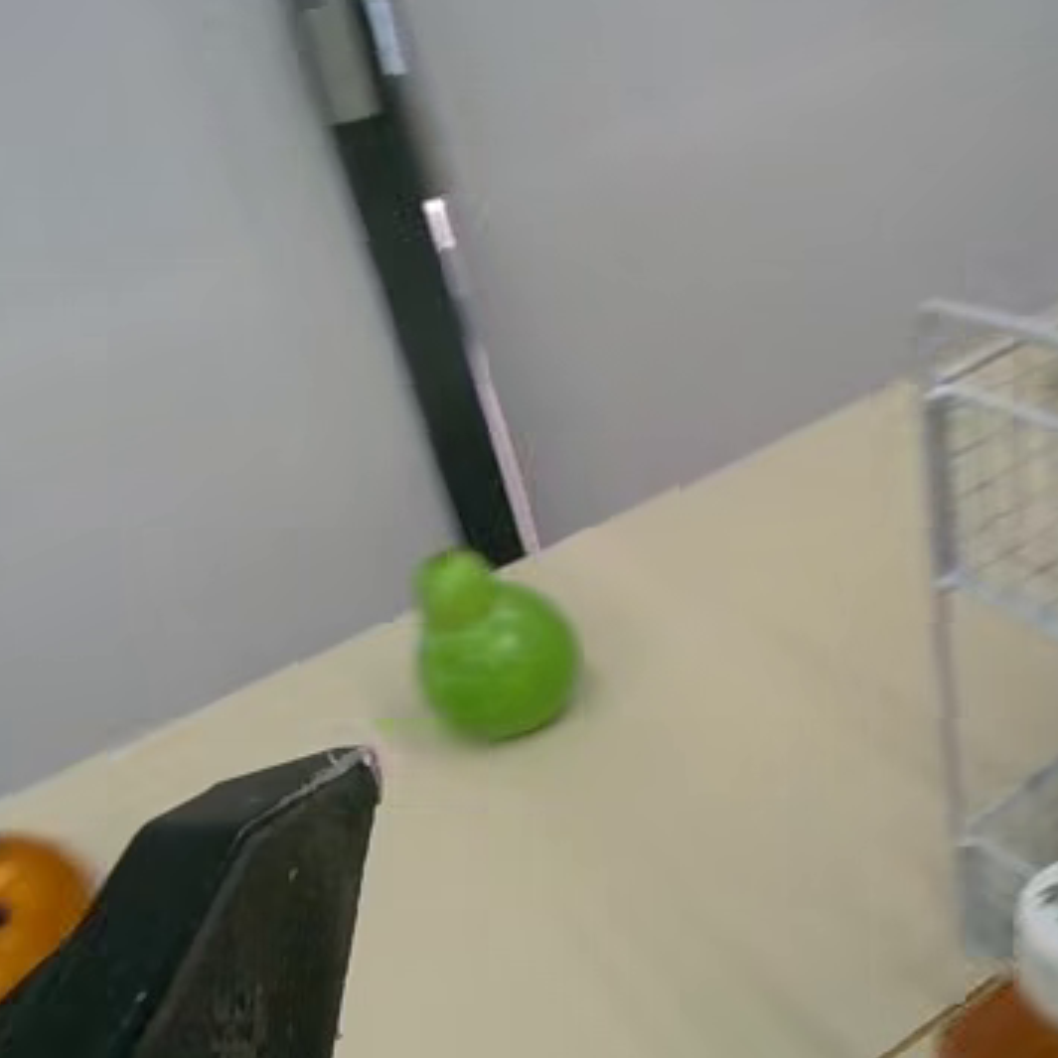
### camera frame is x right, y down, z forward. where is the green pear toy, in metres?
(-0.081, -0.003, 0.506)

